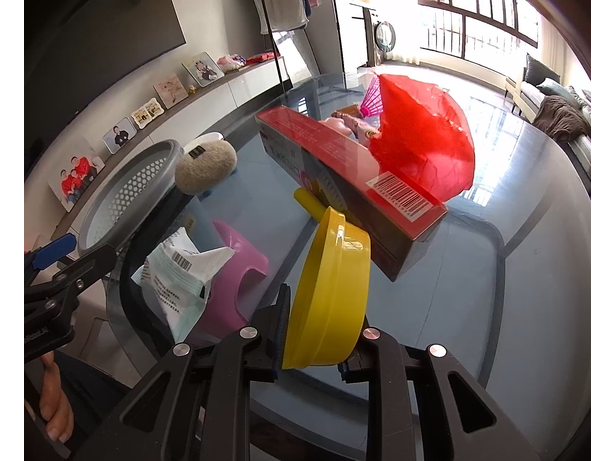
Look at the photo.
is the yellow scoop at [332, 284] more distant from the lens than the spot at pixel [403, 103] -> No
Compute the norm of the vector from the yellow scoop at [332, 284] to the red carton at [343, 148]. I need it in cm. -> 10.8 cm
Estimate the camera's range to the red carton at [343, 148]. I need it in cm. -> 14.2 cm
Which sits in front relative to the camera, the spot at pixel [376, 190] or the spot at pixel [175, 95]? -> The spot at pixel [376, 190]
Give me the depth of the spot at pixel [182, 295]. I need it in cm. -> 12.1 cm
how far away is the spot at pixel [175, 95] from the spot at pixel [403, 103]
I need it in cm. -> 127.7 cm
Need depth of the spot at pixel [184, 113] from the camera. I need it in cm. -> 79.2 cm
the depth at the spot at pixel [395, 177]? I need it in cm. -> 11.9 cm
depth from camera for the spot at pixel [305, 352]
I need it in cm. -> 6.9 cm
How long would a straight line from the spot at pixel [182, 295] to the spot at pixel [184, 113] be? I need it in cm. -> 107.3 cm
